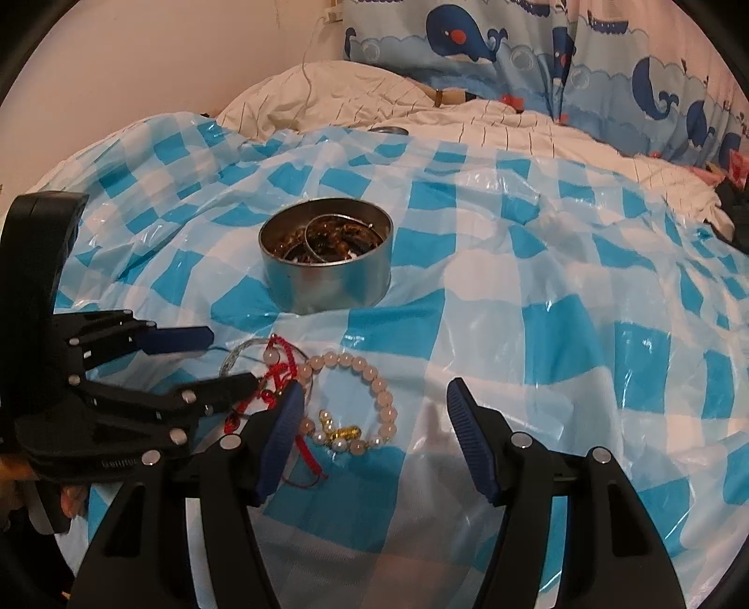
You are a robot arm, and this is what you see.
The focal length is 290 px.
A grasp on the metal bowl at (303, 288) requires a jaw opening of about 0.086 metres.
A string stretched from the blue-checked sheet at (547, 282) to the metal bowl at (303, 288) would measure 0.165 metres.
